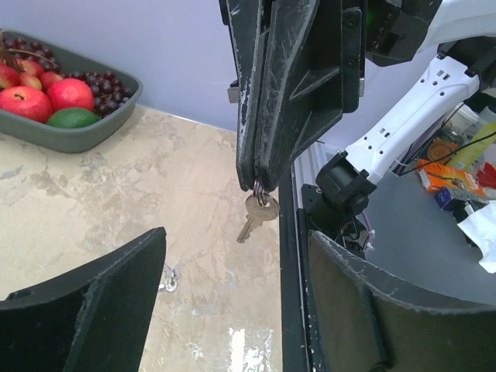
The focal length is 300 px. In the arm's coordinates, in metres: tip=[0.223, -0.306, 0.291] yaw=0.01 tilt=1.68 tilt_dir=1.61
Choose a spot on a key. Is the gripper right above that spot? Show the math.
Key: pixel (259, 215)
Where the gripper would land: (236, 238)
Gap right in the image ≈ 0.004 m
Gap up in the image ≈ -0.009 m (as if seen from straight overhead; perspective puts the point's pixel above the landing spot)
Image right, in the arm's axes = (cos(yaw), sin(yaw)) = (cos(0.01), sin(0.01)) = (1.000, 0.010)
Image up, in the arm's axes = (-sin(yaw), cos(yaw)) = (-0.010, 1.000)
Move = gap right × image right + gap up × image up = 0.004 × (1.000, 0.010) + (-0.009) × (-0.010, 1.000) = (0.004, -0.009) m
Goal = tip + move = (0.223, -0.306) + (0.004, -0.009) = (0.227, -0.315) m
Distance to move = √(0.004² + (-0.009)²) = 0.010 m
Lined up (within 0.02 m)? 0.010 < 0.02, so yes
